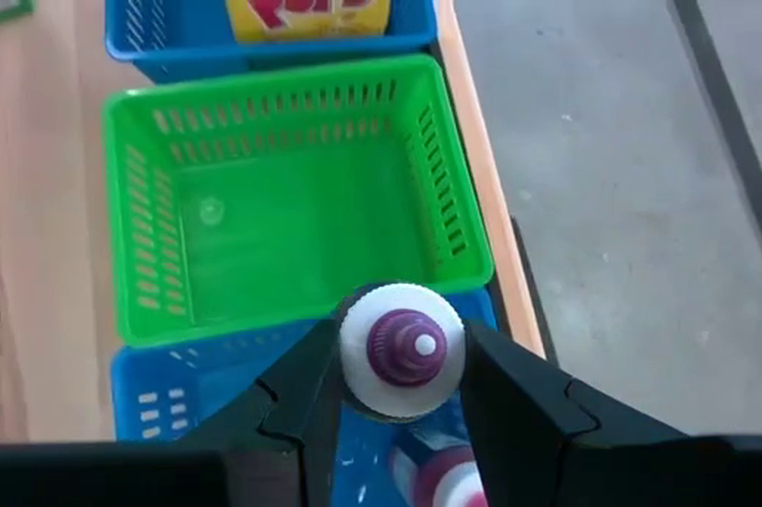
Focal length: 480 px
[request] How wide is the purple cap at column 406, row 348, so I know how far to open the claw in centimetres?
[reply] 1.5
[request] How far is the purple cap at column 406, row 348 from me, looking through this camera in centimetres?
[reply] 9.1
